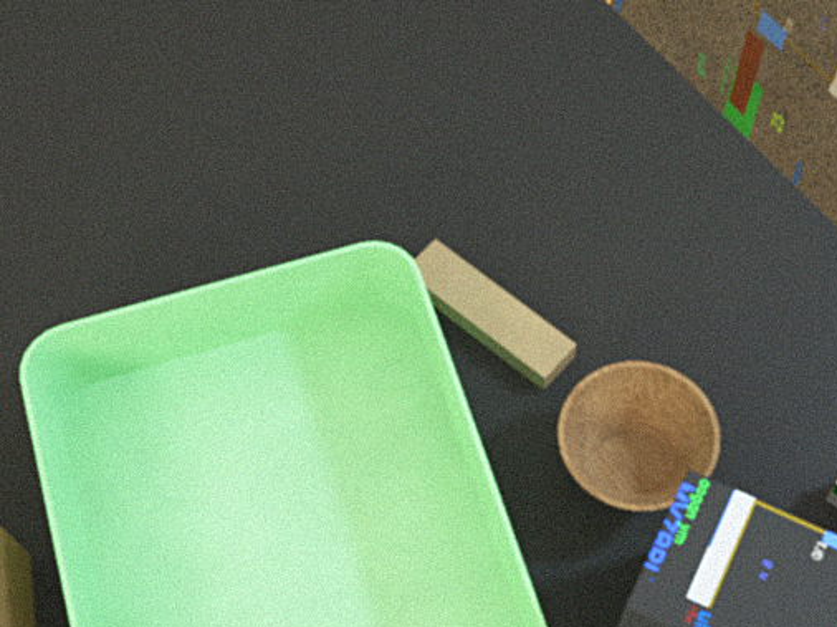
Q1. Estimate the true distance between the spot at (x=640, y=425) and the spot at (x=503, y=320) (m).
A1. 0.096 metres

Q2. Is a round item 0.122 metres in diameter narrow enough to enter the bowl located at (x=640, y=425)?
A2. No

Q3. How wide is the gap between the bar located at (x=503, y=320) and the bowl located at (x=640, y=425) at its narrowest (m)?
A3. 0.033 metres

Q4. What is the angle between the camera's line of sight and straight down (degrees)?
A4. 29°

